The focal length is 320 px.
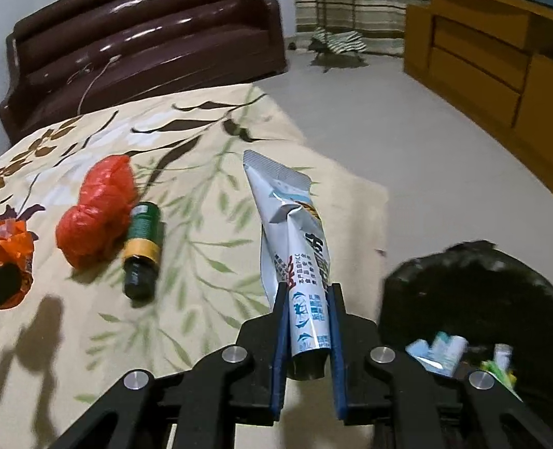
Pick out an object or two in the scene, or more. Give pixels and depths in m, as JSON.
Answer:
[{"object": "green bottle", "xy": [142, 241], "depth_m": 0.190}, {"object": "red bag", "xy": [98, 207], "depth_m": 0.199}, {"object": "black trash bin", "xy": [549, 295], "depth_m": 0.227}, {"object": "wooden cabinet", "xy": [518, 88], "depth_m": 0.937}]

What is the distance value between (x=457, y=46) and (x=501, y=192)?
0.801 meters

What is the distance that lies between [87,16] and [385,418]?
8.368ft

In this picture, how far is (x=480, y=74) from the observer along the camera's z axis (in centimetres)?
113.4

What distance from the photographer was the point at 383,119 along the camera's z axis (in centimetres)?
141.5

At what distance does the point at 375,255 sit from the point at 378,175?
0.996 metres

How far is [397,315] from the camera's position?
0.969ft

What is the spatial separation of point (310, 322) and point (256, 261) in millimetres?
96

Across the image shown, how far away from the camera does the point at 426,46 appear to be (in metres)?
1.460

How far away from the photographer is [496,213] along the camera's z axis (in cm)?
91.6

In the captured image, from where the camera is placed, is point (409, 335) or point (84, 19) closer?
point (409, 335)

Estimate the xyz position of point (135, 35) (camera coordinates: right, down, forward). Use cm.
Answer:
(-100.5, -126.8, 176.3)

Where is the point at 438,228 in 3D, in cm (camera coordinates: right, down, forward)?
(51.1, 1.4, 92.4)

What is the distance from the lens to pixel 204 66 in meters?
1.705

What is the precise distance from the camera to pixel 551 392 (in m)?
0.188

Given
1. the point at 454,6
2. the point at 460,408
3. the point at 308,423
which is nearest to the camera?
the point at 460,408

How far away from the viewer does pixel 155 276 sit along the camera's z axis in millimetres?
190

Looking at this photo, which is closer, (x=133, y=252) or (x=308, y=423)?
(x=308, y=423)
